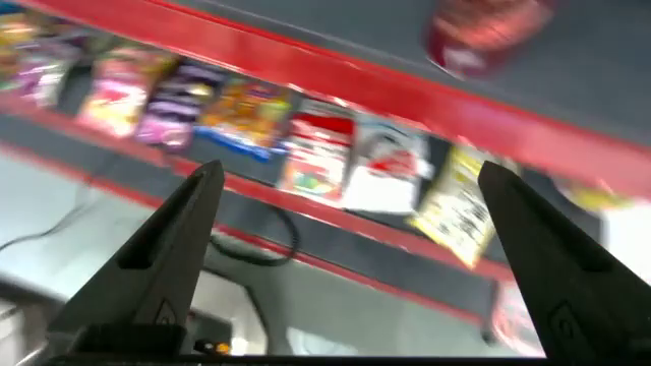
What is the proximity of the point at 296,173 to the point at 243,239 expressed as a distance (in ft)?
1.499

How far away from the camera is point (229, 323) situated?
2.715ft

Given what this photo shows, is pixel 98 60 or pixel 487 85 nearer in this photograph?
pixel 487 85

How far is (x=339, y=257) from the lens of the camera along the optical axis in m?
1.002

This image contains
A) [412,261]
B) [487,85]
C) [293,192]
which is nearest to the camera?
[487,85]

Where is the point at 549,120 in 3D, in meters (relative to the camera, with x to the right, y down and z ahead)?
(0.171, -0.049, 0.251)

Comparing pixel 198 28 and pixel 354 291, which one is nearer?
pixel 198 28

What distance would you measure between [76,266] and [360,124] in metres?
1.017

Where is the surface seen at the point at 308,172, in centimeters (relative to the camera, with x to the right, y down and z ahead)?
(-2.9, -2.3, 64.3)

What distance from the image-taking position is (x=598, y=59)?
262mm

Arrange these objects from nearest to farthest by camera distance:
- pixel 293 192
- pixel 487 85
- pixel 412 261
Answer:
pixel 487 85 < pixel 293 192 < pixel 412 261

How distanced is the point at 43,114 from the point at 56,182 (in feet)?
1.817

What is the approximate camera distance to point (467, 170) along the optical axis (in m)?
0.660

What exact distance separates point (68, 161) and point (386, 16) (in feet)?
3.816

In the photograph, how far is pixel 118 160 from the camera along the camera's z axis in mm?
1061

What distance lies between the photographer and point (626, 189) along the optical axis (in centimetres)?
27.6

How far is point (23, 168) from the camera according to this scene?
112.4 cm

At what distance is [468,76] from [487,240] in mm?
473

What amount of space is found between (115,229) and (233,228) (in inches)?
16.27

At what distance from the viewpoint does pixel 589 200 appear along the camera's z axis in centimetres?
62.7

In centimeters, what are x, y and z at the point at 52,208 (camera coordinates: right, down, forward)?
(-89.0, 7.9, 109.2)

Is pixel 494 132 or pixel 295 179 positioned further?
pixel 295 179

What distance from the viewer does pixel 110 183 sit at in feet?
3.397
